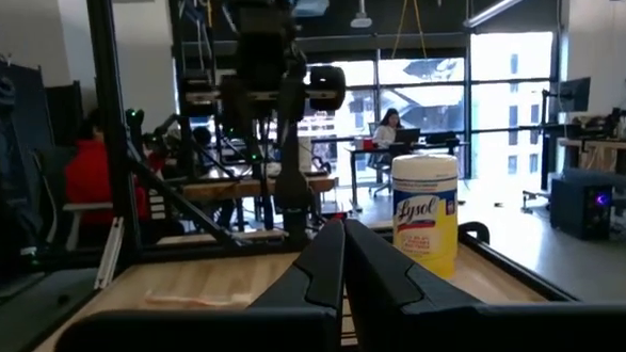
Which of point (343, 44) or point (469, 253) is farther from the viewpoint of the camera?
point (343, 44)

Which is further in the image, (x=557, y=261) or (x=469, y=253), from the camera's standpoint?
(x=557, y=261)

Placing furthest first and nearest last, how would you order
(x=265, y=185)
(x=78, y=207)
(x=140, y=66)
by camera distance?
(x=140, y=66), (x=78, y=207), (x=265, y=185)

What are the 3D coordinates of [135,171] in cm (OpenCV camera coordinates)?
(-36.6, -1.0, 71.8)

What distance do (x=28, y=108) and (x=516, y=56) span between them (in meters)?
5.610

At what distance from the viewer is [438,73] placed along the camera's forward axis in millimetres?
4703

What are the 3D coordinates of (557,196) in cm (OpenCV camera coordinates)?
(222.9, 19.0, 312.2)

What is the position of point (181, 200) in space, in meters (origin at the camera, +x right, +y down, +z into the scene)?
(-0.277, 0.051, 0.736)

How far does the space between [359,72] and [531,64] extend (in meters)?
2.364

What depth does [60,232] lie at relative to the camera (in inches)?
76.92

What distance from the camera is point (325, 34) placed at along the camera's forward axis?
14.915 ft

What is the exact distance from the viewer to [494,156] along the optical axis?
478.8cm

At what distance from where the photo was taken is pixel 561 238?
115.31 inches

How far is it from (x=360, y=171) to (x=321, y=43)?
178.3 centimetres

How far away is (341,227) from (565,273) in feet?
9.335

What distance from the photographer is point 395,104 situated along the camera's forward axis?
15.474ft

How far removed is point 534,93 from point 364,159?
2.650m

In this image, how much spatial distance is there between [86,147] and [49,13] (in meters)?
2.208

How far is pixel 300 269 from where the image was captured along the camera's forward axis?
7.1cm

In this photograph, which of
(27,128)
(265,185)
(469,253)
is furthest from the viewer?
(27,128)

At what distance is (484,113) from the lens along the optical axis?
4.733 meters

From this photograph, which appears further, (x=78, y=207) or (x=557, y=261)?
(x=557, y=261)

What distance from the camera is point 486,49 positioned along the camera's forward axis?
15.340 feet
